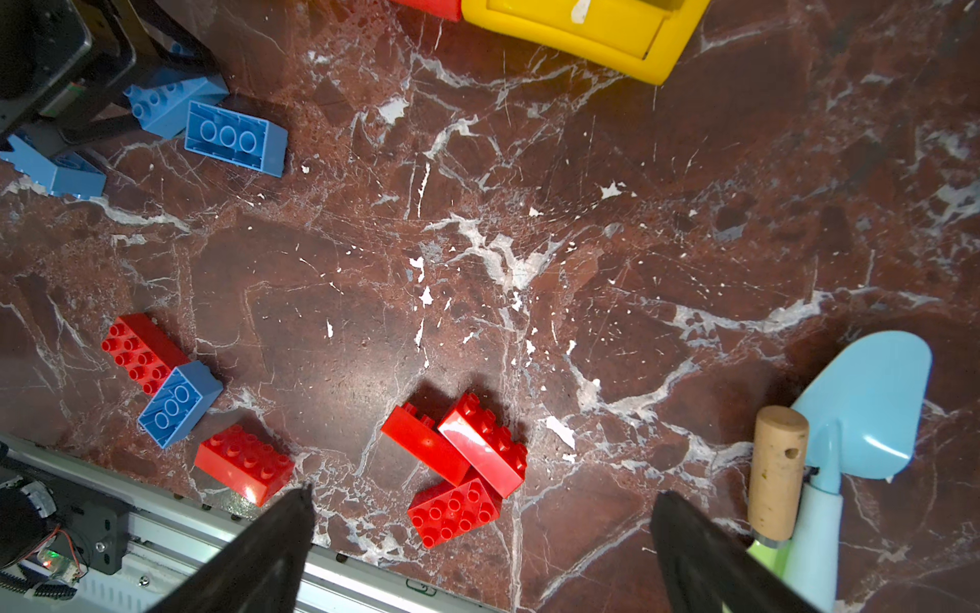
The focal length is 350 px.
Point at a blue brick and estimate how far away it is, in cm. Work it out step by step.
Location: (233, 137)
Edge pixels: (187, 123), (284, 152)
Span in pixels = √((284 - 187)² + (152 - 123)²) = 101 px
True span ≈ 7.1 cm
Depth = focal length × true span / span in pixels = 350 × 7.1 / 101 = 24.6 cm
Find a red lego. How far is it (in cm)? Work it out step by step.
Location: (138, 346)
Edge pixels: (114, 322), (167, 376)
Span in pixels = √((167 - 114)² + (376 - 322)²) = 76 px
True span ≈ 6.0 cm
Depth = focal length × true span / span in pixels = 350 × 6.0 / 76 = 27.6 cm
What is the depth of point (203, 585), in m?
0.063
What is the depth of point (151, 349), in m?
0.281
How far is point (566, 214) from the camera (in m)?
0.230
